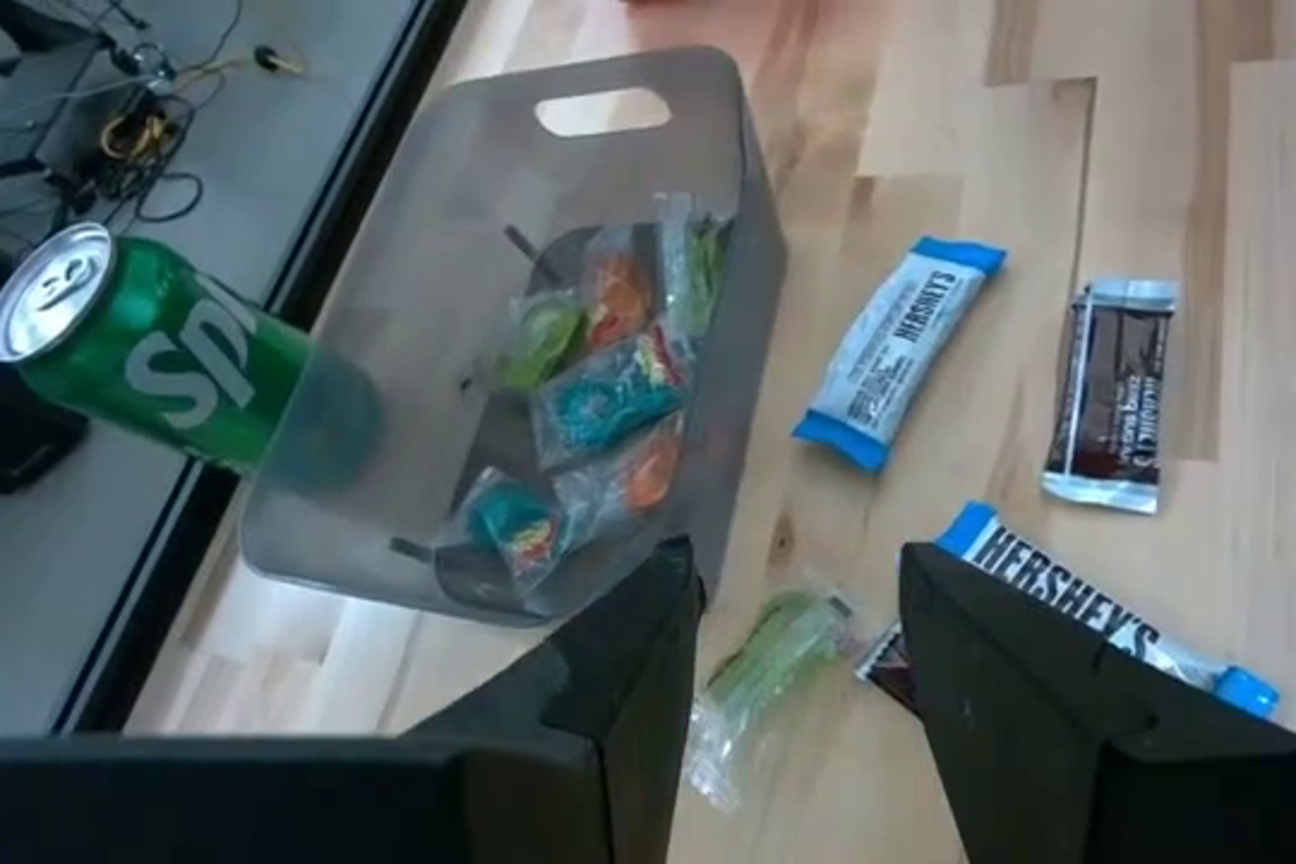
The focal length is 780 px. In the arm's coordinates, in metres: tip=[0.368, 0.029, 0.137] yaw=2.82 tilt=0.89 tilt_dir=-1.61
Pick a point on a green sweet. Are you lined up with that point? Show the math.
Green sweet: pixel (771, 661)
Going straight down, the gripper lands at: (921, 720)
Error right in the picture ≈ -0.042 m
Error up in the picture ≈ 0.018 m
Picture right, in the arm's axes = (cos(yaw), sin(yaw)) = (cos(2.82), sin(2.82)) = (-0.949, 0.316)
Picture up, in the arm's axes = (-sin(yaw), cos(yaw)) = (-0.316, -0.949)
Move = error right × picture right + error up × picture up = -0.042 × (-0.949, 0.316) + 0.018 × (-0.316, -0.949) = (0.034, -0.030) m
Goal = tip + move = (0.368, 0.029) + (0.034, -0.030) = (0.402, -0.001) m
Length of the move = √(0.034² + (-0.030)²) = 0.045 m
Lined up (within 0.02 m)? 0.045 ≥ 0.02, so no
